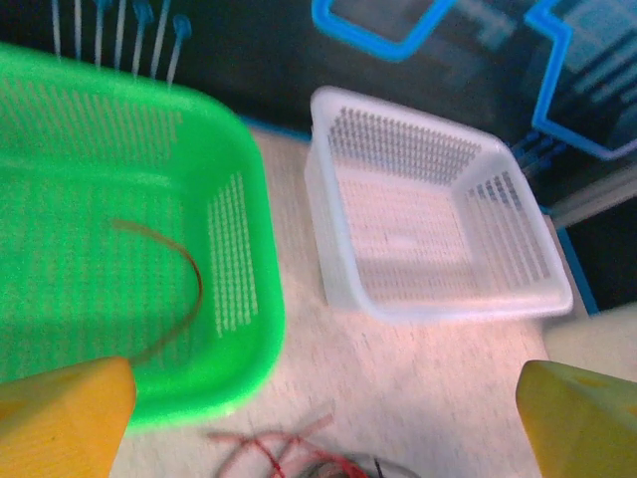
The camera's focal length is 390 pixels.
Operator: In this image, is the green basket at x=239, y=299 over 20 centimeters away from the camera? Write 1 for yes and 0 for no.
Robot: 1
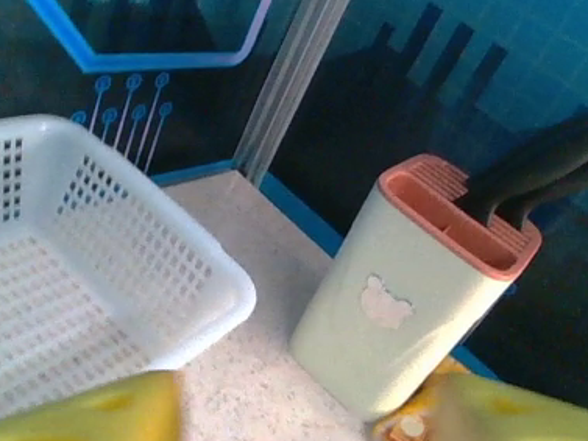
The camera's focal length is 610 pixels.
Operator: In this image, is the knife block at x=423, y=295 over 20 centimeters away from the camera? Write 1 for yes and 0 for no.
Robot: 1
